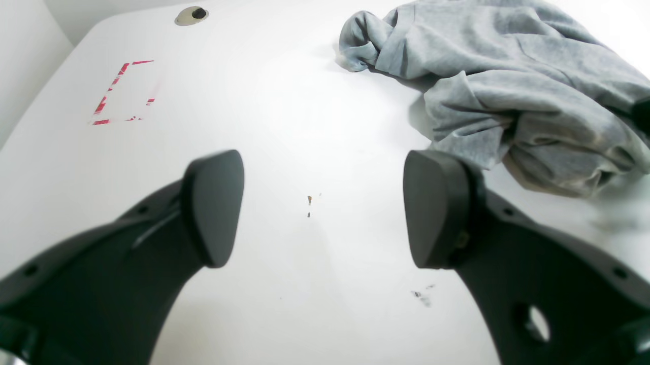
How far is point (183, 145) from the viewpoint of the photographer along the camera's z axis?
0.33m

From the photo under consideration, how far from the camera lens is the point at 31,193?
1.050 ft

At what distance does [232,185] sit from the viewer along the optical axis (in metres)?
0.10

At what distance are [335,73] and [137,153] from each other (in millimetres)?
273

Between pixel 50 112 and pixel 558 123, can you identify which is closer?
pixel 558 123

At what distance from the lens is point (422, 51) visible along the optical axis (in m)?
0.33

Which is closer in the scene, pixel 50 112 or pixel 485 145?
pixel 485 145

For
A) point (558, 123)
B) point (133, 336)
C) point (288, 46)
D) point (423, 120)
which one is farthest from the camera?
point (288, 46)

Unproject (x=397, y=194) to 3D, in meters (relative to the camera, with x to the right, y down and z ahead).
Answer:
(0.062, 0.008, 0.257)

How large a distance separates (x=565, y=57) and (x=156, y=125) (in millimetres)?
491

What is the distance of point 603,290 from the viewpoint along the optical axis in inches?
1.89

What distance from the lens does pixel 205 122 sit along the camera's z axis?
1.158ft

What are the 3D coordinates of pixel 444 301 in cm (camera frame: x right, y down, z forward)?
(8.1, 8.3, 19.7)

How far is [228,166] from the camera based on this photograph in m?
0.10

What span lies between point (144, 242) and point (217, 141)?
0.28m

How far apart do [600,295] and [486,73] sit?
26.4cm

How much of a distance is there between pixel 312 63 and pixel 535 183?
0.32m

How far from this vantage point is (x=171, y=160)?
0.32 metres

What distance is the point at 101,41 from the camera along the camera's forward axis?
0.55m

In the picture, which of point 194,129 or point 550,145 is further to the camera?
point 194,129

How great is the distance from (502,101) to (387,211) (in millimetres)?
137

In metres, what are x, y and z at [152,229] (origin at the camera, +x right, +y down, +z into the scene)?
(-0.045, 0.011, 0.069)

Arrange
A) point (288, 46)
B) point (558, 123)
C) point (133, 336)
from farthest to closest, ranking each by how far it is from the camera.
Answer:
point (288, 46) > point (558, 123) > point (133, 336)
